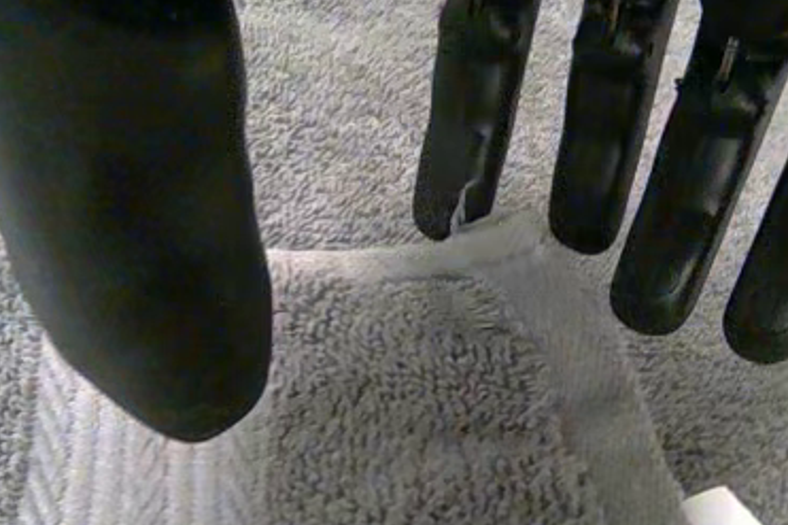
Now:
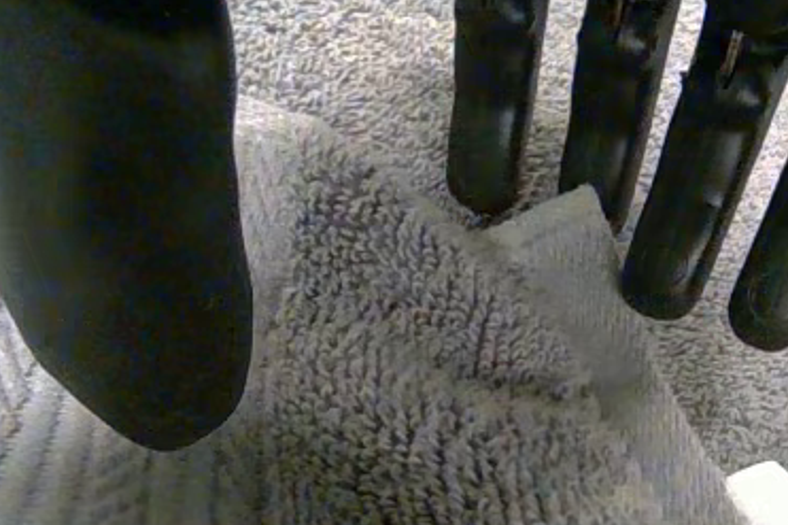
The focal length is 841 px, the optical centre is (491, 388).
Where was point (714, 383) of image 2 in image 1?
[672, 415]
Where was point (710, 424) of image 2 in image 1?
[662, 449]
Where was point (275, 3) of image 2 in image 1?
hidden
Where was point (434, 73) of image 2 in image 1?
[377, 167]
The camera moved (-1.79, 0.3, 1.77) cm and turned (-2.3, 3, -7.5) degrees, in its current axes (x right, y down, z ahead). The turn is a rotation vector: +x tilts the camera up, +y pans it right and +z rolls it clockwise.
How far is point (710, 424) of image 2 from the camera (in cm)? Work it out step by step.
Same point in image 1: (662, 449)
Lens distortion: small
With the camera's turn undone = (662, 449) rotated by (2.3, -3, 7.5) degrees = (609, 434)
Shift in x = 609 - 710 = -101 px
Pixels from centre = 609 - 491 = 118 px
Depth = (focal length · move right - pixels from centre · move ahead) / shift = (841 · (-1.79) - 118 · 1.77) / (-101) = (-1505.39 - 208.86) / (-101) = -1714.25 / (-101) = 17.0 cm
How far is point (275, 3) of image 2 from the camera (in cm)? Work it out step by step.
Same point in image 1: hidden, so can't triangulate
Depth by eye ≈ 17.6 cm
